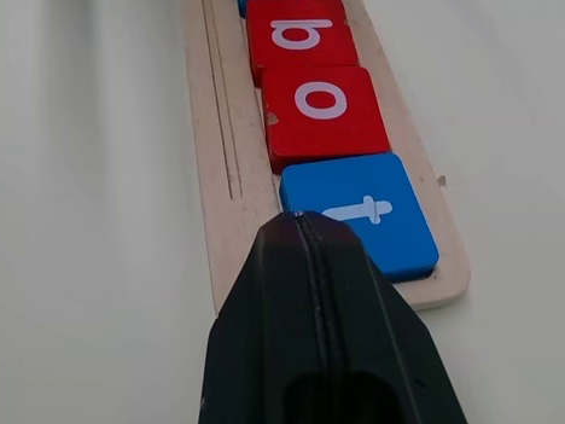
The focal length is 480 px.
**Question:** Q: distance between pixel (158,161) and the wooden tray at (222,208)?
**Answer:** 26 millimeters.

**Question:** Q: distance between pixel (394,199) and pixel (272,82)?
**Answer:** 43 millimeters.

**Question:** Q: distance between pixel (389,222) and pixel (312,28)?
**Answer:** 62 millimeters.

**Question:** Q: distance between pixel (279,21) and pixel (248,105)?
**Answer:** 29 millimeters.

**Question:** what depth is the wooden tray at (222,208) at
**Answer:** 111 millimeters.

**Question:** the depth at pixel (279,21)?
**Answer:** 133 millimeters.

**Question:** How far back from the lens is pixel (158,161)?
**Answer:** 124 millimeters.

**Question:** Report the depth value at pixel (312,28).
**Answer:** 133 millimeters.

